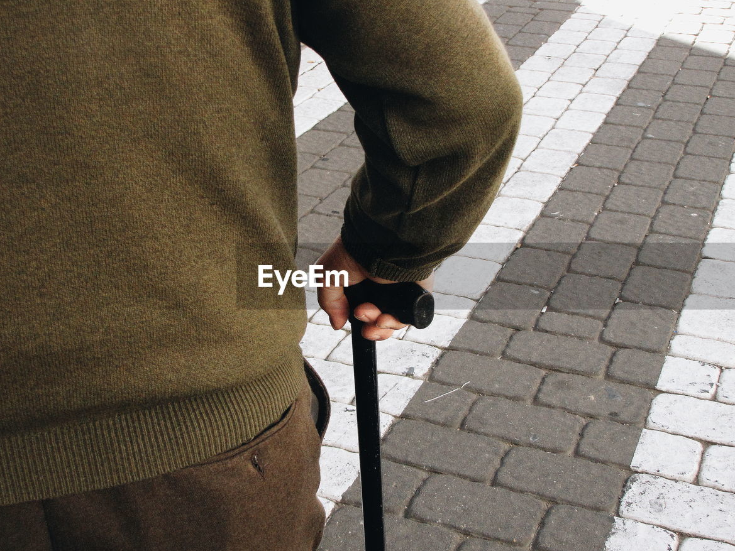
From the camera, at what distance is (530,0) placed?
8.58 m

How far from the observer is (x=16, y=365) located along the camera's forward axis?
1184mm

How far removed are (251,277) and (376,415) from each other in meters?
0.60

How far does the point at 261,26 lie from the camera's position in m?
1.22

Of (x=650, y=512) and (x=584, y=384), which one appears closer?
(x=650, y=512)

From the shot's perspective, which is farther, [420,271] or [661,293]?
[661,293]

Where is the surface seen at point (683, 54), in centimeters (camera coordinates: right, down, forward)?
(260, -182, 717)

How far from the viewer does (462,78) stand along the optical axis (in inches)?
52.7

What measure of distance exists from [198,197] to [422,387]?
97.1 inches

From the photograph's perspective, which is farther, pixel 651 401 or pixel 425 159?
pixel 651 401

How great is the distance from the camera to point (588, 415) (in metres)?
3.38

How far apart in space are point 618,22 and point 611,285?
4623 millimetres

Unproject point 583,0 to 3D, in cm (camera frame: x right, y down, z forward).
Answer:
(214, -272, 861)

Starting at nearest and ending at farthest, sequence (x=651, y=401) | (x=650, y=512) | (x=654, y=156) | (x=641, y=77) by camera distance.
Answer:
(x=650, y=512) < (x=651, y=401) < (x=654, y=156) < (x=641, y=77)

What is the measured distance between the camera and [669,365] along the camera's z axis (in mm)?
3640

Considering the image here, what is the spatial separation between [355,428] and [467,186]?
2.00m

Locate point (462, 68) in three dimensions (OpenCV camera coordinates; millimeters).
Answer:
(146, -318, 1334)

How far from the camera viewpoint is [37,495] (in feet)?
4.12

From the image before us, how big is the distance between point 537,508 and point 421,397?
74 cm

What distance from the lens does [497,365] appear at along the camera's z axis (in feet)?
12.1

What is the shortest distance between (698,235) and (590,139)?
1.40 m

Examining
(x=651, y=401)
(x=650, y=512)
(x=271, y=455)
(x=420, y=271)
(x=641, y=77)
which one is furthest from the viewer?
(x=641, y=77)

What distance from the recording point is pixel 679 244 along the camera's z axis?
4516 millimetres
